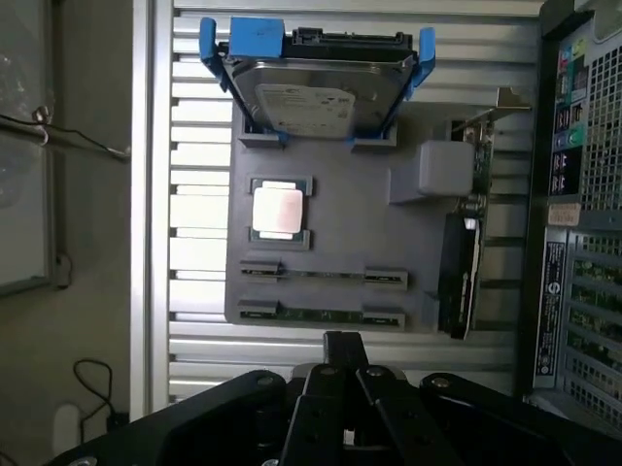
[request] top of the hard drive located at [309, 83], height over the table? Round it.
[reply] 17 cm.
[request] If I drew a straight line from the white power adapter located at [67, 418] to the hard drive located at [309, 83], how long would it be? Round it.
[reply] 149 cm.
